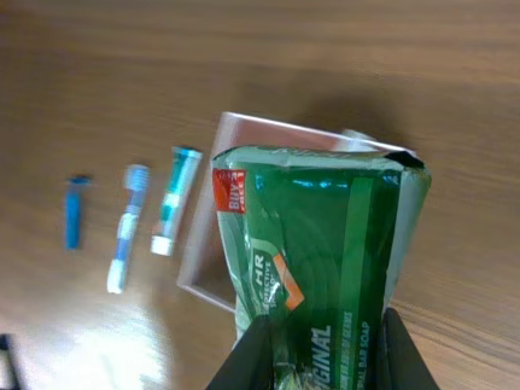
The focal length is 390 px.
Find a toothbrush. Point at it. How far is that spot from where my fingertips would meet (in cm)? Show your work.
Where the fingertips would meet: pixel (302, 336), depth: about 9.5 cm
Toothbrush: pixel (135, 176), depth: about 56.4 cm
Forward = object depth - fingertip depth = 56.4 - 9.5 = 46.9 cm
Right of the fingertips: about -24.1 cm
Down from the fingertips: about -5.7 cm
Straight-line distance = sqrt(forward^2 + right^2 + down^2) = sqrt(46.9^2 + (-24.1)^2 + (-5.7)^2) = 53.0 cm
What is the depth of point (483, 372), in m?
0.37
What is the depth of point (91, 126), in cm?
63.1
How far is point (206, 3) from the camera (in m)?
0.56
